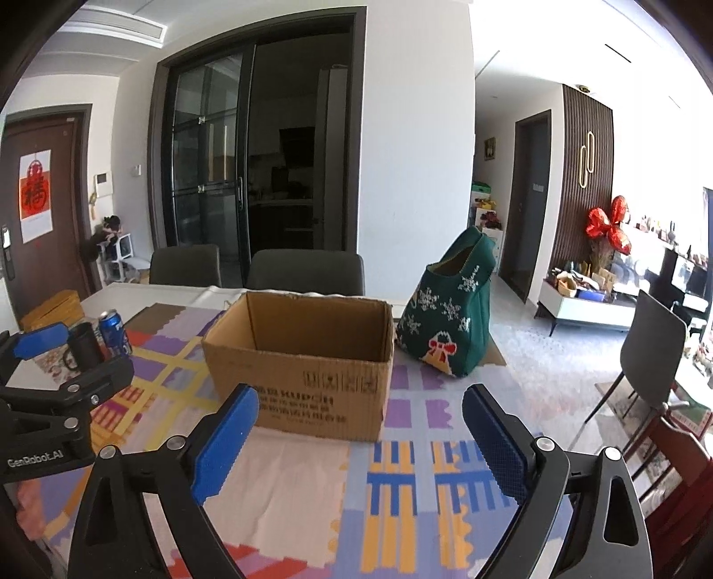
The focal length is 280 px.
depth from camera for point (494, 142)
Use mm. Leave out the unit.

3148

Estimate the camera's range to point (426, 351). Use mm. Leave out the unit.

470

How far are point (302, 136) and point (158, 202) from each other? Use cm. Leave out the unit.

226.0

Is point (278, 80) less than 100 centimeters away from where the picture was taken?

no

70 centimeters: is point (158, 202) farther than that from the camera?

yes

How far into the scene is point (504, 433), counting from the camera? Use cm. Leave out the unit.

7.6

